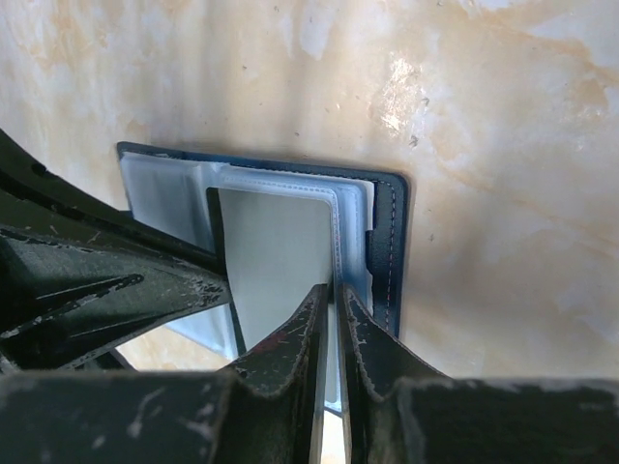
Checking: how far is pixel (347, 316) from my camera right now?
4.3 in

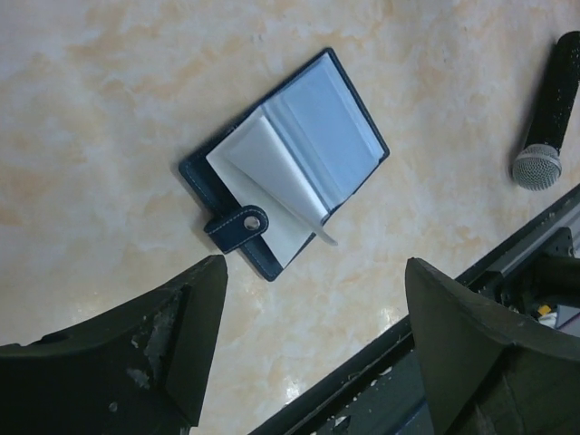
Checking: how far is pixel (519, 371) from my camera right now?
2.5 in

